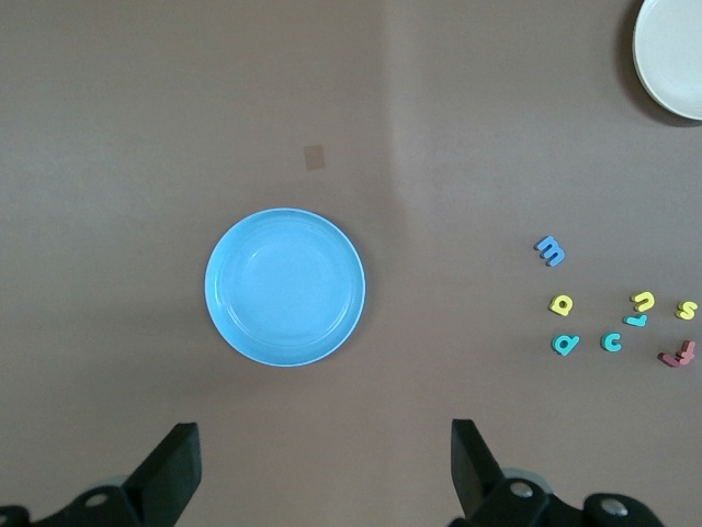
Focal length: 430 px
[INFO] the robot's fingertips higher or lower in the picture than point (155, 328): lower
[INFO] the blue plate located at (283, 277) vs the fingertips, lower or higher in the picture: higher
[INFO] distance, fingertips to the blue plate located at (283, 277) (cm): 39.1
